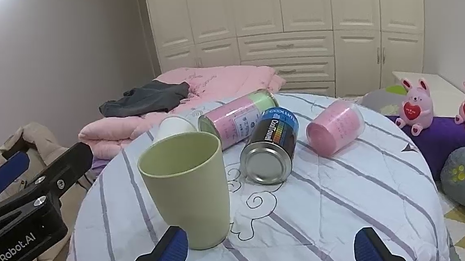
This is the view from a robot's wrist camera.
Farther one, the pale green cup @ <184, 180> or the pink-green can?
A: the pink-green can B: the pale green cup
A
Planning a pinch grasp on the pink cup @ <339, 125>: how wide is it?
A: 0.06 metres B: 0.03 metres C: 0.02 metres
A
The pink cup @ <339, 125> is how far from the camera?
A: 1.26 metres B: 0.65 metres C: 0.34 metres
C
